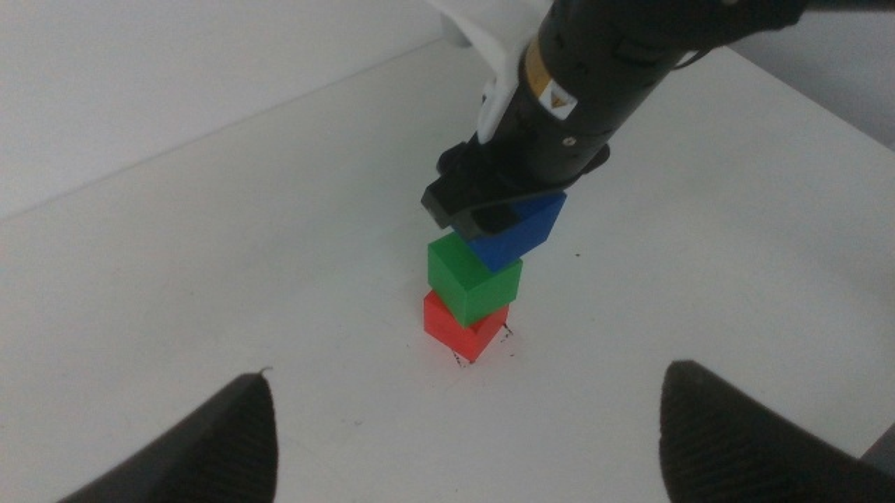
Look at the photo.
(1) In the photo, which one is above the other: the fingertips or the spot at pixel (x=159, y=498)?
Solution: the fingertips
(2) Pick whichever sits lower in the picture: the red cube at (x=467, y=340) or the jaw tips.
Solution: the jaw tips
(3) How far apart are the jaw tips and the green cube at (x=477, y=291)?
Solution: 32.7cm
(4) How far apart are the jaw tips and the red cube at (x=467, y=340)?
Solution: 38.3cm
